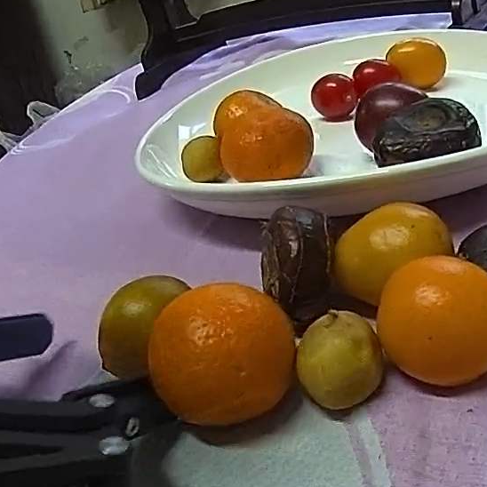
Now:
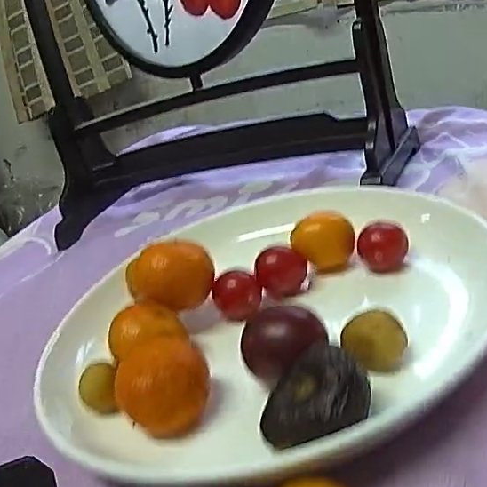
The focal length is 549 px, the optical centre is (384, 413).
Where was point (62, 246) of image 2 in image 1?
[142, 95]
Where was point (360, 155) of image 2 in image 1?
[445, 15]
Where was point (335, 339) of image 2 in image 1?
hidden
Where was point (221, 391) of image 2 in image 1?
[322, 162]
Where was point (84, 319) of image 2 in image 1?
[181, 119]
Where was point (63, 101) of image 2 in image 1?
out of view
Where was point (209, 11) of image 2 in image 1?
out of view
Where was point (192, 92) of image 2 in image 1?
out of view
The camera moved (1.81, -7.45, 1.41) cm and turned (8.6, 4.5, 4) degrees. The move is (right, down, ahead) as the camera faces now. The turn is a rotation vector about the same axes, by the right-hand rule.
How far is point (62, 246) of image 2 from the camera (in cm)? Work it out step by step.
In image 1: (142, 95)
Lens distortion: too large to triangulate
Depth by eye ≈ 48.7 cm
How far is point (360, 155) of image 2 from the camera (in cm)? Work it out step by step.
In image 1: (445, 15)
Lens distortion: too large to triangulate
Depth by eye ≈ 46.1 cm
